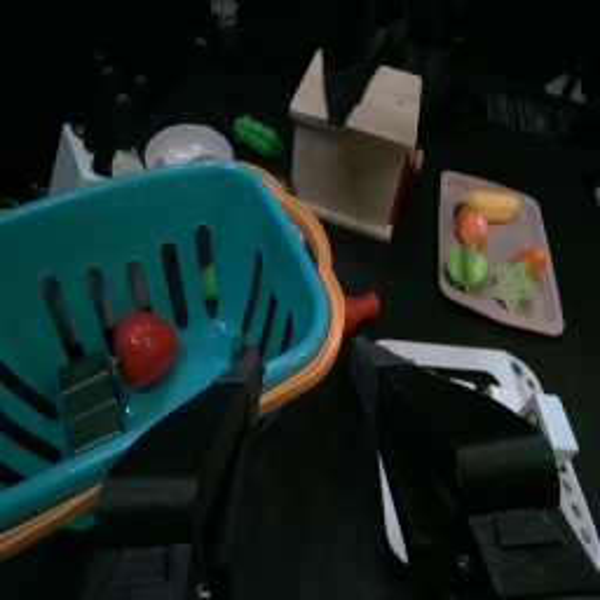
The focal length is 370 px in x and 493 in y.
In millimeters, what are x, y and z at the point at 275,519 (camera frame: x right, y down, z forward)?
(-21, 130, 295)

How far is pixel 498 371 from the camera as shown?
13.57 inches

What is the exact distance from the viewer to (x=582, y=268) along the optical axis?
1.586 ft

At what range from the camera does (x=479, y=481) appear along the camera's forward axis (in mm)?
71

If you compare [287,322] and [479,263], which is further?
[479,263]

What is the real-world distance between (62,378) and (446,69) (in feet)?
2.077

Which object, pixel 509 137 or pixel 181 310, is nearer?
pixel 181 310

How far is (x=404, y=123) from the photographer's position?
426 mm

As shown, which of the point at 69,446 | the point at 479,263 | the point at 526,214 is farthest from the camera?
the point at 526,214

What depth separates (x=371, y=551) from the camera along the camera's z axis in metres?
0.289

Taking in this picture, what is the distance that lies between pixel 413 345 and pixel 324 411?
97mm

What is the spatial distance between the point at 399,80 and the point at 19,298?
456 millimetres

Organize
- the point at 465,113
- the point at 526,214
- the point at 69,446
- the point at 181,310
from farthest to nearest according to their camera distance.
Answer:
the point at 465,113, the point at 526,214, the point at 181,310, the point at 69,446

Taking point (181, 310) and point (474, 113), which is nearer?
point (181, 310)

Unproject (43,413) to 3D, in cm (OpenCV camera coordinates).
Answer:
(-21.3, 6.8, 30.1)

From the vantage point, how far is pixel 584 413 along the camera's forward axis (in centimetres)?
37.2

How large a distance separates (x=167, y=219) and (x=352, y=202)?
24.0cm

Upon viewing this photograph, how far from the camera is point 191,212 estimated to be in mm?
319

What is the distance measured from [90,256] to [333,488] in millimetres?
247

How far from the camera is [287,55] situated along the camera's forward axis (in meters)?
0.701

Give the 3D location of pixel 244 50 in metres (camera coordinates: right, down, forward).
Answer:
(-0.107, -0.362, 0.695)

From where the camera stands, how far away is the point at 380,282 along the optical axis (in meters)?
0.436

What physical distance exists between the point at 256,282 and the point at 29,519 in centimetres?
20.5
